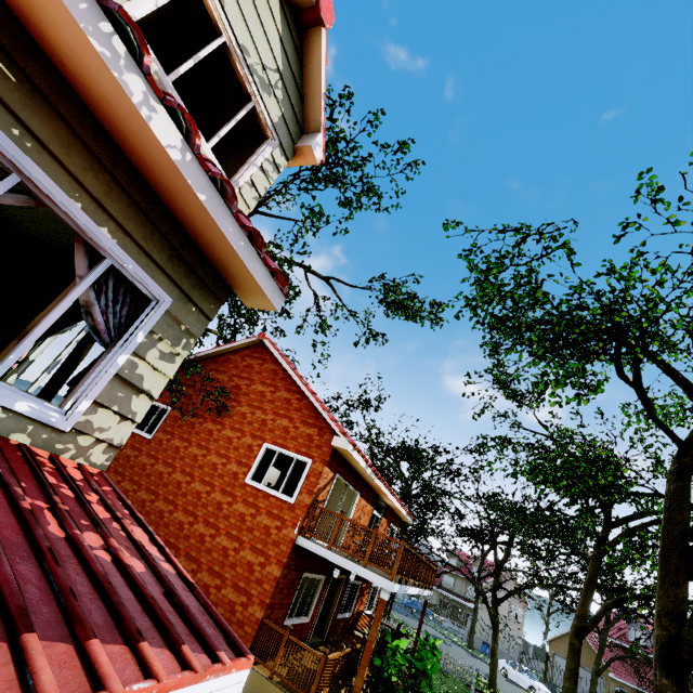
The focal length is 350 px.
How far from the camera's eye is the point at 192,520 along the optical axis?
1128 cm

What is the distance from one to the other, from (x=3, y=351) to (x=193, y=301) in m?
3.19

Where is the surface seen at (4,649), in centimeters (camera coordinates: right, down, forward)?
(-112, 99, 114)

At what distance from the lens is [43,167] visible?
2.38 m

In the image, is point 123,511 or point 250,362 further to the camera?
point 250,362

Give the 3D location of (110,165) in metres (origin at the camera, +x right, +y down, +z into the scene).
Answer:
(-1.85, -1.43, 2.73)

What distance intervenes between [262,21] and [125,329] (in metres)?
3.62

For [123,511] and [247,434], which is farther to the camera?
[247,434]

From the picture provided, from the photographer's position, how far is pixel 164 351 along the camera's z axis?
3398 millimetres

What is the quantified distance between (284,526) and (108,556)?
9.30m

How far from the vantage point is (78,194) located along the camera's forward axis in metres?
2.58

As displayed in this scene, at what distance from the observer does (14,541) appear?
160cm

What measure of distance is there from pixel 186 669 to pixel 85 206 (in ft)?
9.90

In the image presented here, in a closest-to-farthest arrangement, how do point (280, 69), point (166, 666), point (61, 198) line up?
point (166, 666)
point (61, 198)
point (280, 69)

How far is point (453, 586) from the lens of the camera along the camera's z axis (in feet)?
164

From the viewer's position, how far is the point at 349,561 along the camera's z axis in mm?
9367

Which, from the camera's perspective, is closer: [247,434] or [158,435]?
[247,434]

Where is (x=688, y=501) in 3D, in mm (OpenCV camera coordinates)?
(6401, 2911, 6492)

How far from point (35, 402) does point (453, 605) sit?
6074 centimetres

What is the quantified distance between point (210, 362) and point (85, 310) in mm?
12971

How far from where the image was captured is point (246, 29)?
3.62 meters

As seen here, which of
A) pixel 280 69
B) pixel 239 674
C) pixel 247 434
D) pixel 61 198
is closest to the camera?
pixel 239 674

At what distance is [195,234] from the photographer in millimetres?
3385
